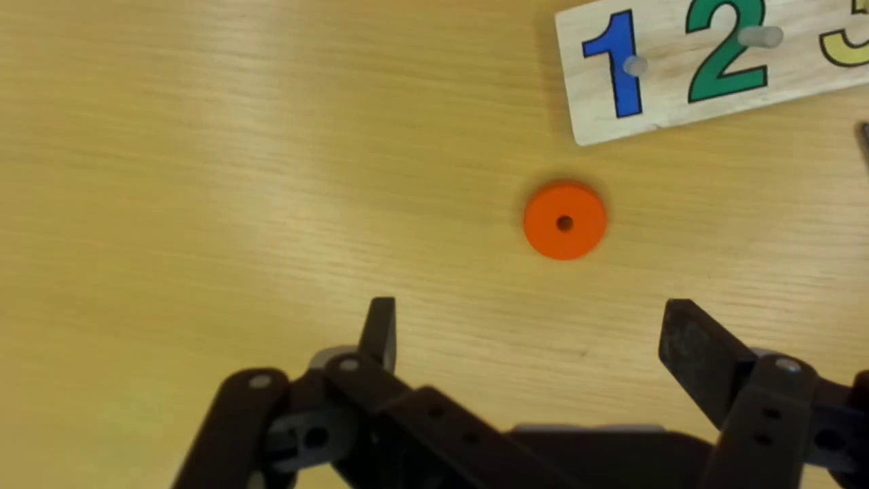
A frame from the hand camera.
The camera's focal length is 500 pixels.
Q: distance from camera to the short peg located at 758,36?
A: about 17.5 centimetres
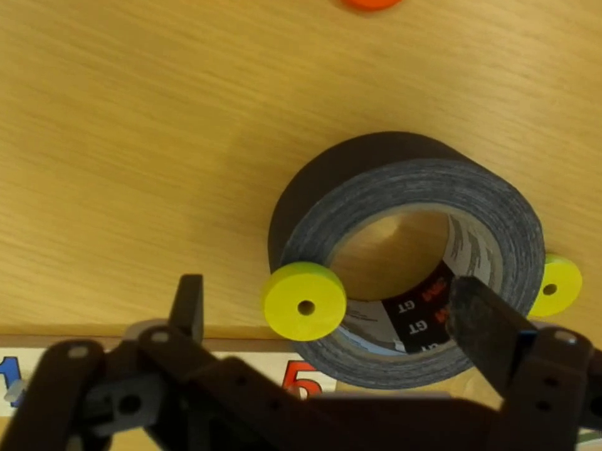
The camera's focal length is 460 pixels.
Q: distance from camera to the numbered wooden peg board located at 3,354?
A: about 26.8 centimetres
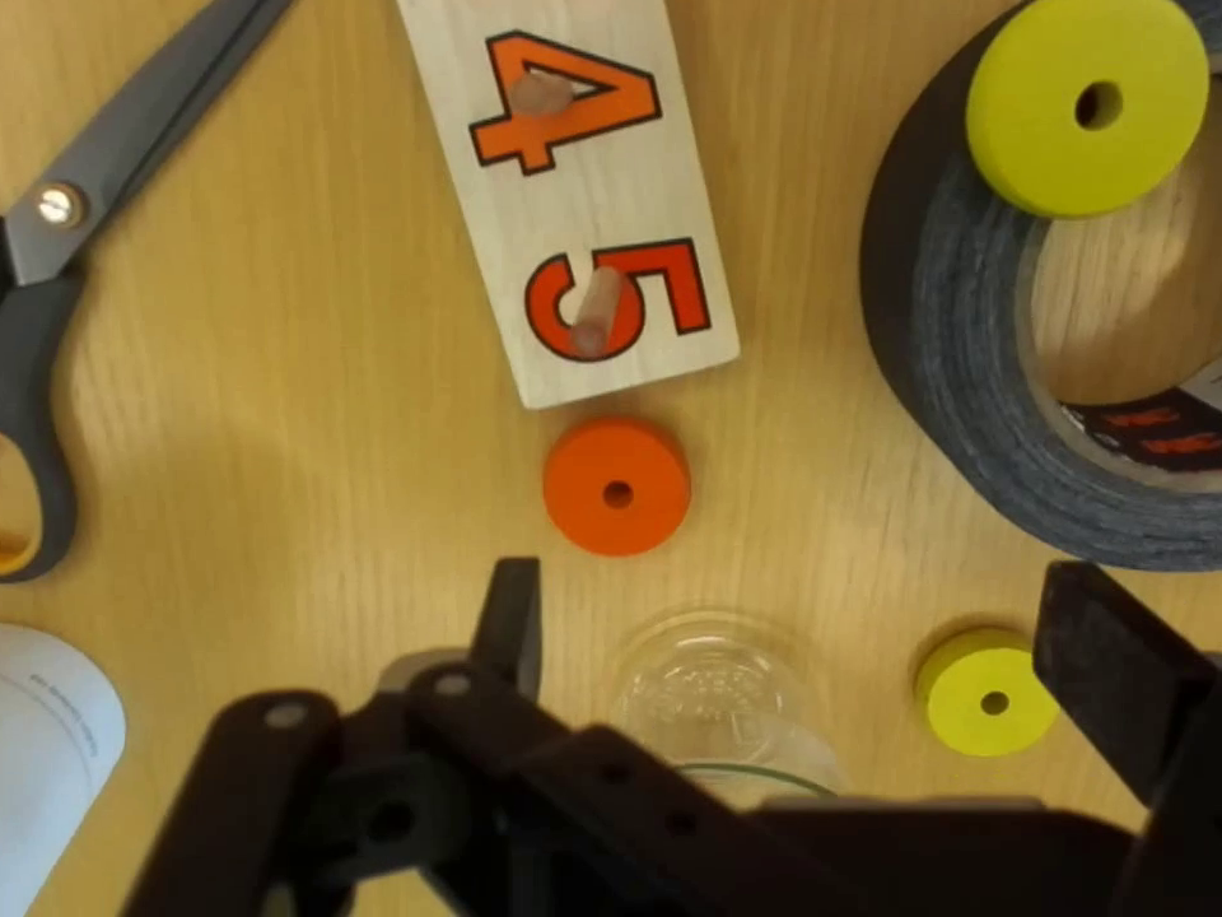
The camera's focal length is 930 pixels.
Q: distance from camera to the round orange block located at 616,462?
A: about 22.6 centimetres
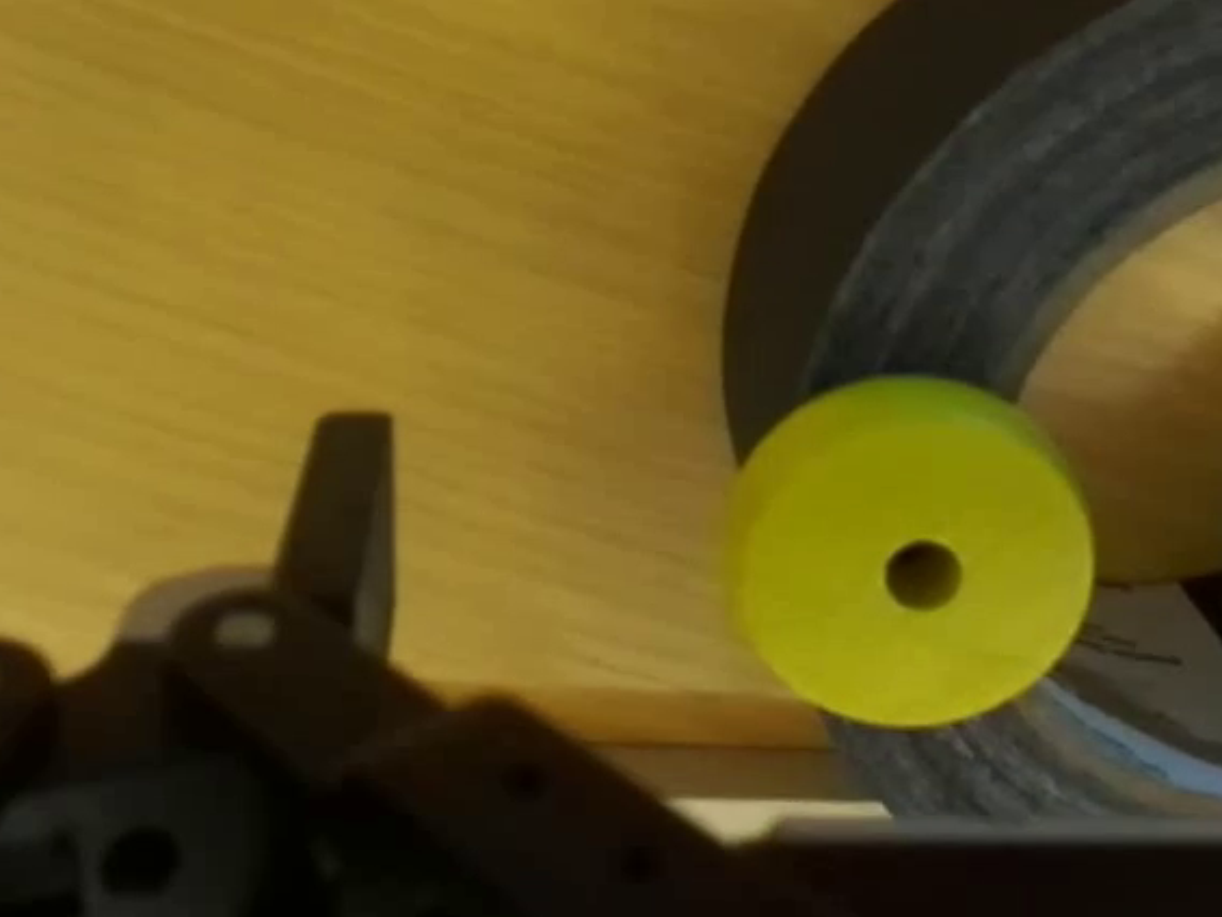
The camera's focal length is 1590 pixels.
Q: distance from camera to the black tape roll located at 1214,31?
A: about 14.9 centimetres
